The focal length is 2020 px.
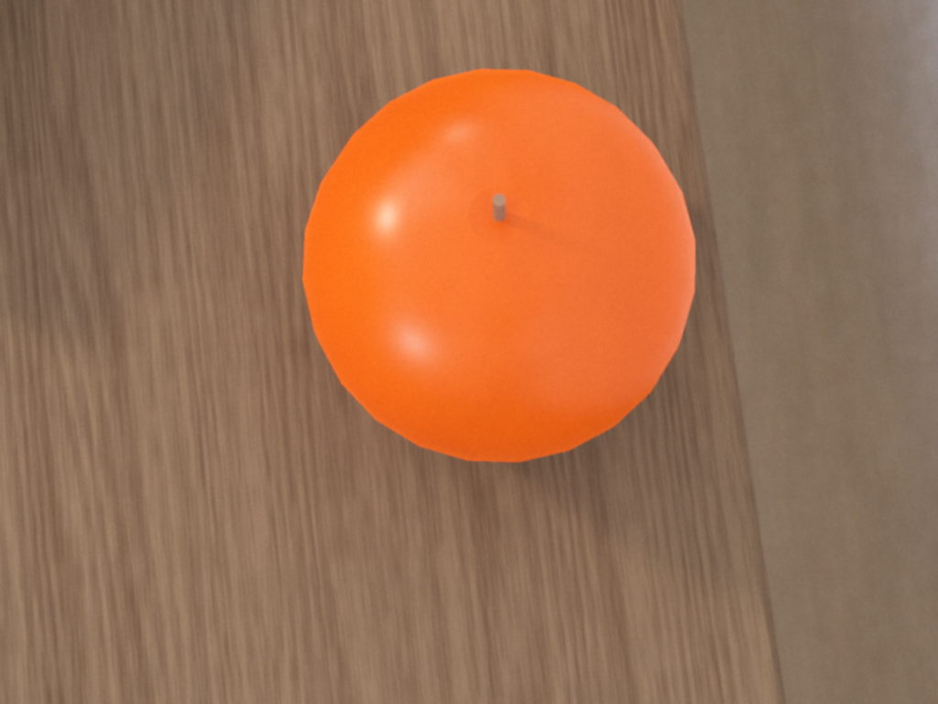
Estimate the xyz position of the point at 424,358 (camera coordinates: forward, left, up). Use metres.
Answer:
(0.397, 0.009, -0.001)

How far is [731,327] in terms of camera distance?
1.007 metres

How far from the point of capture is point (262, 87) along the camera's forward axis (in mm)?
480

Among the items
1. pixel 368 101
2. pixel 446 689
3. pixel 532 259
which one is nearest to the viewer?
pixel 532 259

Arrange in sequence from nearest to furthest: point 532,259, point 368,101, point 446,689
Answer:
point 532,259
point 446,689
point 368,101

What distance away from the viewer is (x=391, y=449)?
0.460 meters

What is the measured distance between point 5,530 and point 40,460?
1.8 centimetres

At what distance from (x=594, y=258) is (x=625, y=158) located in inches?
0.96

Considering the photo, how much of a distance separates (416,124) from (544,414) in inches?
2.51

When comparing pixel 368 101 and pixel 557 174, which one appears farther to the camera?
pixel 368 101

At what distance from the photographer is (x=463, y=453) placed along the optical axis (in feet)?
1.371

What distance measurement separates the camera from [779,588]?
0.948 metres

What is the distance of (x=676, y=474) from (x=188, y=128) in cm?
14.1

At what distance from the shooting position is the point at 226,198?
47.4 cm

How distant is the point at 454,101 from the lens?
1.333 feet

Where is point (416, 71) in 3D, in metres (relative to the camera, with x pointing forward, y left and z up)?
(0.480, 0.013, 0.067)

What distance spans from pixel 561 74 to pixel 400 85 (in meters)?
0.038

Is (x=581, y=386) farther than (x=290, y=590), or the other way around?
(x=290, y=590)

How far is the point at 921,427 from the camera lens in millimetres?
623

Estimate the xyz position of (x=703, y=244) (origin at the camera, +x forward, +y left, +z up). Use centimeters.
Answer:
(47.0, -5.5, 2.5)

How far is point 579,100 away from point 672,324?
0.049 metres

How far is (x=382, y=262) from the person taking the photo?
1.301ft
